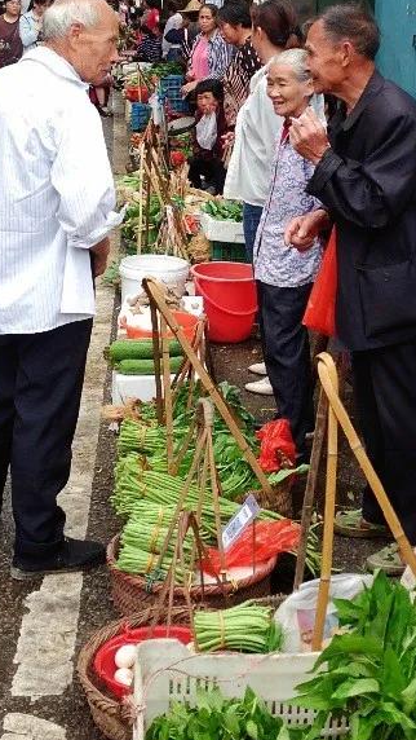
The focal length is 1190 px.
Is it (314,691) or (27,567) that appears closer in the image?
(314,691)

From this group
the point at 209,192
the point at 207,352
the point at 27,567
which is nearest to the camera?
the point at 27,567

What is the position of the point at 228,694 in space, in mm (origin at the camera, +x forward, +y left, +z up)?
(2981, -49, -767)

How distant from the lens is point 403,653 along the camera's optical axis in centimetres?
283

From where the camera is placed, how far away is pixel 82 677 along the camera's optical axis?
344 centimetres

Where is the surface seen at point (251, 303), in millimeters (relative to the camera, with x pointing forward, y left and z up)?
(7101, -257, 398)

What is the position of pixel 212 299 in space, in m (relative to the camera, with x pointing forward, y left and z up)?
(7.05, -0.03, 0.42)

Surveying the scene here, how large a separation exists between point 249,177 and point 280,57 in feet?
4.59

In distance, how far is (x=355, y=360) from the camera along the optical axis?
4120 millimetres

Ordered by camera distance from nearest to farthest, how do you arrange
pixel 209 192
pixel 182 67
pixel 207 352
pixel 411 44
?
1. pixel 207 352
2. pixel 411 44
3. pixel 209 192
4. pixel 182 67

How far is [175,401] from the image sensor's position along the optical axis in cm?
490

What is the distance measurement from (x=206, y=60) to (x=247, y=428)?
7233 millimetres

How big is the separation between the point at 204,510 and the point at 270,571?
0.31m

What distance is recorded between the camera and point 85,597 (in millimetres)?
4194

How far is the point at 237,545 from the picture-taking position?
384 centimetres

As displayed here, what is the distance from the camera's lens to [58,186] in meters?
3.87

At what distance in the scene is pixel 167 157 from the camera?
9.61 meters

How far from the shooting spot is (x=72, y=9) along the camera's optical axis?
3.85 m

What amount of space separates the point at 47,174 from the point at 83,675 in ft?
5.11

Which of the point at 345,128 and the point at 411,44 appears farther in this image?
the point at 411,44

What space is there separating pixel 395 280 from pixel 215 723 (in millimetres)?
1582

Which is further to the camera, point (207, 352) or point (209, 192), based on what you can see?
point (209, 192)

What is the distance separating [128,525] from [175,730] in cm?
118
